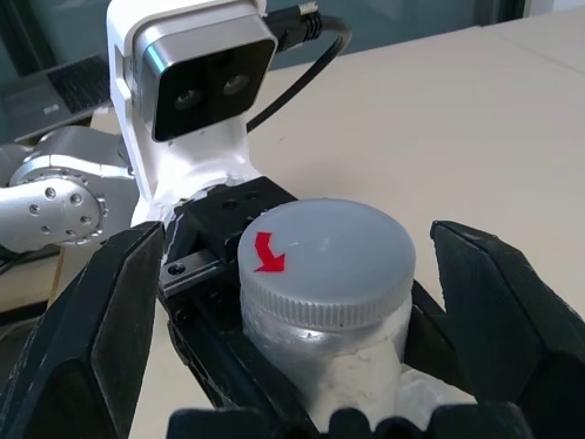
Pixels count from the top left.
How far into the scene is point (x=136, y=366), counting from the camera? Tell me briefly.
The estimated depth of point (x=136, y=366) from the camera is 95 mm.
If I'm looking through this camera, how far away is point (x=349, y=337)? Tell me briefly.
Point (x=349, y=337) appears at a camera distance of 121 mm.
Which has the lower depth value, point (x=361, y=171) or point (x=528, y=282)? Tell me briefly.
Between point (x=361, y=171) and point (x=528, y=282), the lens is nearest to point (x=528, y=282).
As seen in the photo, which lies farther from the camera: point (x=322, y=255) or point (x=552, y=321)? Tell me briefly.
Comparing point (x=552, y=321) and point (x=322, y=255), the more distant object is point (x=322, y=255).
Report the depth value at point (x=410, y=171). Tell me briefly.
Along the camera's viewing axis, point (x=410, y=171) is 433 mm out.
